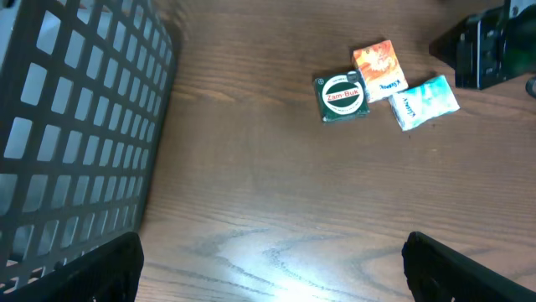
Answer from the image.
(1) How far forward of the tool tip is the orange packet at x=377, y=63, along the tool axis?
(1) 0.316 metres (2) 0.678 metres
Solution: 1
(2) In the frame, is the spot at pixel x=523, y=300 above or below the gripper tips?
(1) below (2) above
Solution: 1
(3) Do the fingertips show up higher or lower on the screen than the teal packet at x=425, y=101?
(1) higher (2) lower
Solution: 2
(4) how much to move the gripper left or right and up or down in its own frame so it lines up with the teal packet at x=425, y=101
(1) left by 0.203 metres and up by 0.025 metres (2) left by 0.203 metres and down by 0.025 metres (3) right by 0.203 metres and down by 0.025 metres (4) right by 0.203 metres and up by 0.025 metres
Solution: 3
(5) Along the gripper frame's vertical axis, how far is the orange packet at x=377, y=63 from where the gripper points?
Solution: up by 0.017 metres
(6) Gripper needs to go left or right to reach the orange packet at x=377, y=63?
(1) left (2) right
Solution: 2
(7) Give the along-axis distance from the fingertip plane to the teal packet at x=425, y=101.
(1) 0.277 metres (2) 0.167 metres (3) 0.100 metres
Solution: 1
